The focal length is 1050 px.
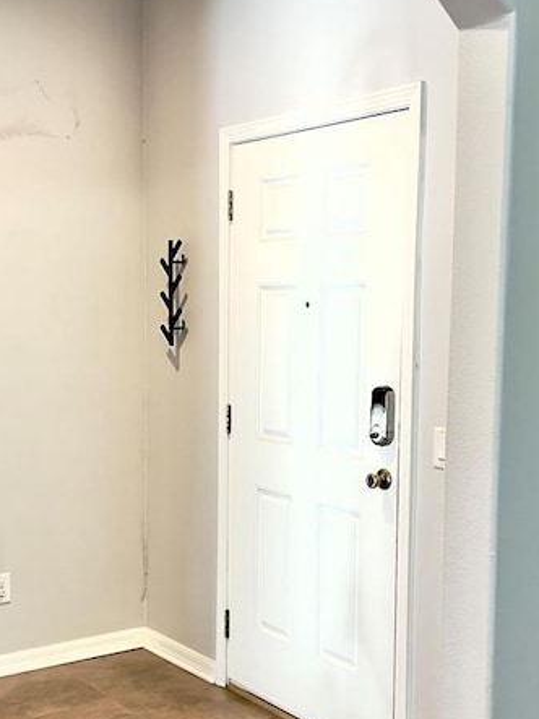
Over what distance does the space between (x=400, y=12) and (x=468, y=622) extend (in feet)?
5.58

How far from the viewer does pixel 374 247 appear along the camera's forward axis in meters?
3.12

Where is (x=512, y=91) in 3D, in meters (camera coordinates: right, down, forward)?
(0.51, -0.57, 2.27)

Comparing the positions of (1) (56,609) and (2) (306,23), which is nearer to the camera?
(2) (306,23)

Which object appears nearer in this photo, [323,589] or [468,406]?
[468,406]

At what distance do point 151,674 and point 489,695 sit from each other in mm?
1940

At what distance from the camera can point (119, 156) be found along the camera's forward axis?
4148mm

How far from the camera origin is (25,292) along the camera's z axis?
3932mm

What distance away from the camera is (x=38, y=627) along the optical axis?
4.02m

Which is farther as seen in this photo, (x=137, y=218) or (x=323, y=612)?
(x=137, y=218)

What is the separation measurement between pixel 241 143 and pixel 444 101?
0.97 meters

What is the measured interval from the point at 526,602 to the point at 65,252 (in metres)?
2.34

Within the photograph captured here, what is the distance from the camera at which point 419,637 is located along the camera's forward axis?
9.76ft

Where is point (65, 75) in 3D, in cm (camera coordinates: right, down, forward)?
(-77, -106, 400)

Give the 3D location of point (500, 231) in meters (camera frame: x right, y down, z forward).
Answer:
(0.50, -0.27, 2.28)

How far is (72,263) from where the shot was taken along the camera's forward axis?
159 inches

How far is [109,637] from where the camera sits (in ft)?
13.8

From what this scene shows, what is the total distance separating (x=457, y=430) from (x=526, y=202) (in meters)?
0.53

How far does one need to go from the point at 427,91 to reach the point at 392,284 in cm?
54

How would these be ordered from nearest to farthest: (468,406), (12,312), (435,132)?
(468,406), (435,132), (12,312)

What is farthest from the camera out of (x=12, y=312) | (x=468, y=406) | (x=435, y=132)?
(x=12, y=312)

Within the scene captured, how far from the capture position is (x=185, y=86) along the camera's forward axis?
155 inches

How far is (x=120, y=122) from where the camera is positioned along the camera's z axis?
4143mm
